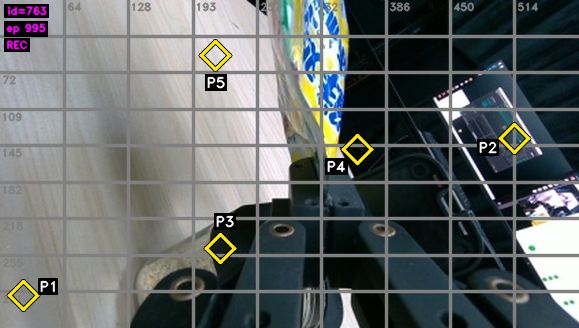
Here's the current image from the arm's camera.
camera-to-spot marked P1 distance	0.13 m
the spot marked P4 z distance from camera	2.08 m
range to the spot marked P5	0.36 m
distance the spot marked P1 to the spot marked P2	1.88 m
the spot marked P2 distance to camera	1.51 m
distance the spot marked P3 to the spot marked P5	0.31 m
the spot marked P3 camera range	0.11 m
